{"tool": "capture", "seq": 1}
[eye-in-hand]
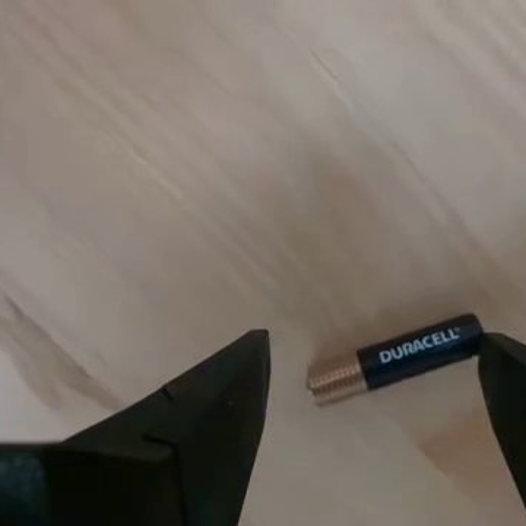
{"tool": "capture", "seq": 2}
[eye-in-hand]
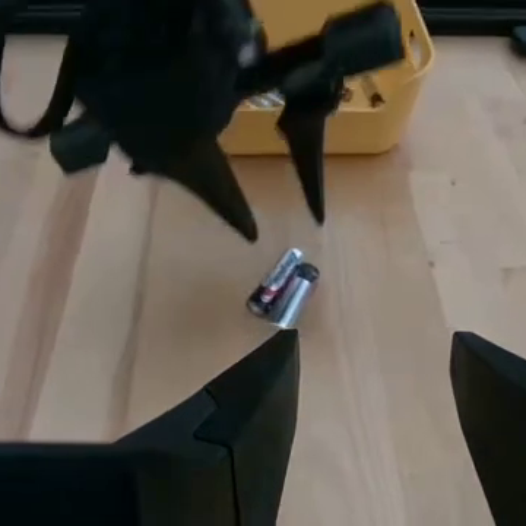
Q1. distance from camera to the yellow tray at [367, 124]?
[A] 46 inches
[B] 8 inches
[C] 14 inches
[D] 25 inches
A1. [C]

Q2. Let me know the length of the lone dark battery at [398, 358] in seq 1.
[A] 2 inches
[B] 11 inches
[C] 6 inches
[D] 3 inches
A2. [A]

